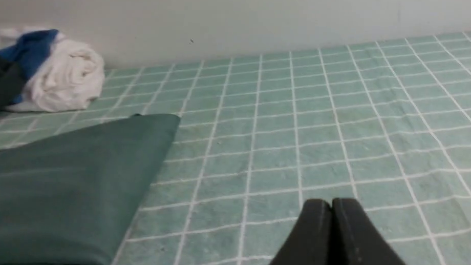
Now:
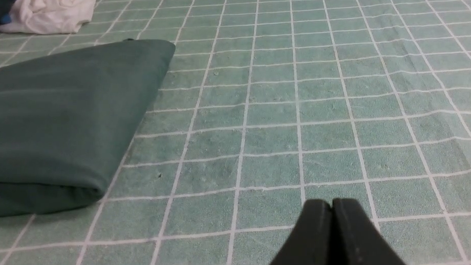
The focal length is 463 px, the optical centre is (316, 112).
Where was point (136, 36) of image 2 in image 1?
[143, 110]
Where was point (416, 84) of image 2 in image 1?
[414, 144]
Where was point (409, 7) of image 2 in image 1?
[405, 68]
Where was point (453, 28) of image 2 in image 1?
[448, 87]
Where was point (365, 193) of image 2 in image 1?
hidden
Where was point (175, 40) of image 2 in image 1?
[181, 112]
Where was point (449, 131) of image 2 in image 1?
[448, 190]
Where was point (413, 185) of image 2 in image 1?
[415, 247]
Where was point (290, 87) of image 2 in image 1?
[292, 152]
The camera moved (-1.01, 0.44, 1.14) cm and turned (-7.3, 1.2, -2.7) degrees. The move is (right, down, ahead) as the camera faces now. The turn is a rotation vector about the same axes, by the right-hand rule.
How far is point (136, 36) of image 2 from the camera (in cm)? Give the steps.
Match in image 1: (143, 110)
Lens distortion: small
Corrected for the turn = (143, 110) rotated by (7.3, -1.2, 2.7) degrees = (132, 42)
Shift in y = 42 − 36 = 6 px, too small to triangulate
Depth by eye ≈ 57.6 cm
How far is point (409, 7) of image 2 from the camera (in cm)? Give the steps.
Match in image 1: (405, 68)
Lens distortion: small
Corrected for the turn = (405, 68) rotated by (7.3, -1.2, 2.7) degrees = (400, 12)
Shift in x = 400 − 409 = -9 px, too small to triangulate
Depth by eye ≈ 62.6 cm
